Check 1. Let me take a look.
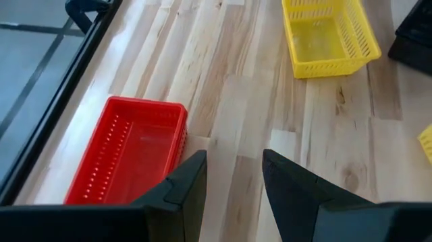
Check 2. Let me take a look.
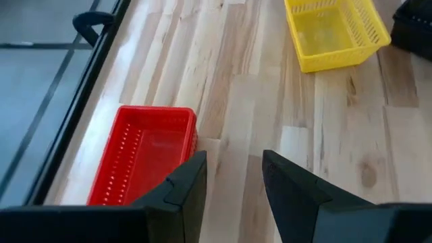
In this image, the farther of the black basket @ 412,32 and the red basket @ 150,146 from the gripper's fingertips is the black basket.
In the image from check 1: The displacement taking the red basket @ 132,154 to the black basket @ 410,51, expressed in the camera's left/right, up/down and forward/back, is 41.2cm right, 15.4cm up and 0.7cm back.
